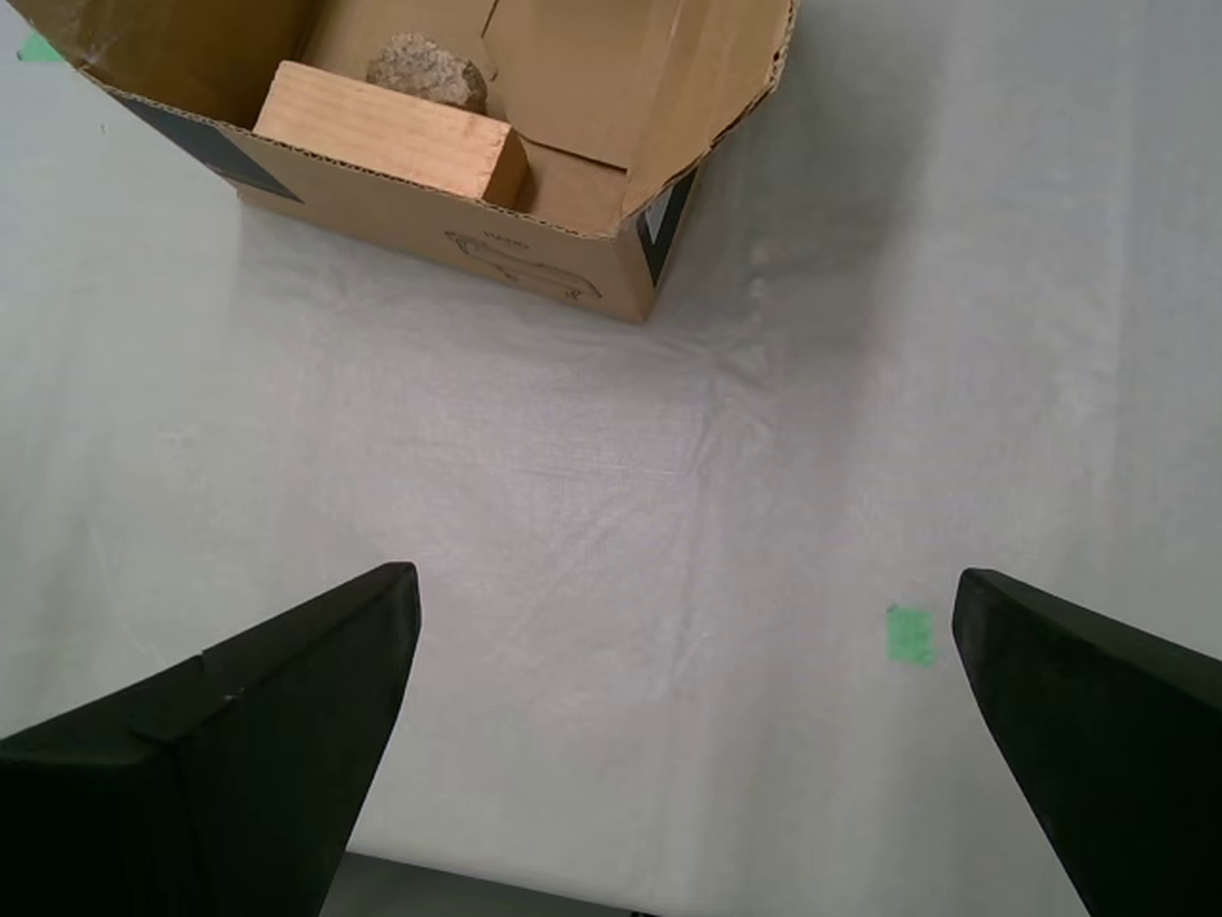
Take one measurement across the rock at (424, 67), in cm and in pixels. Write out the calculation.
Actual span: about 5.1 cm
Edge pixels: (379, 54), (485, 85)
Span in pixels = sqrt((485 - 379)^2 + (85 - 54)^2) = 110 px
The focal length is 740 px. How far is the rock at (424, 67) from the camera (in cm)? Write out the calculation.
Depth = focal length * actual span / span in pixels = 740 * 5.1 / 110 = 34.3 cm
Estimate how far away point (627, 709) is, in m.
0.307
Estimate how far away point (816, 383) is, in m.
0.315
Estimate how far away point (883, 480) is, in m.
0.307
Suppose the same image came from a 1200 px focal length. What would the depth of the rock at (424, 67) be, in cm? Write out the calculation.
Depth = focal length * actual span / span in pixels = 1200 * 5.1 / 110 = 55.6 cm
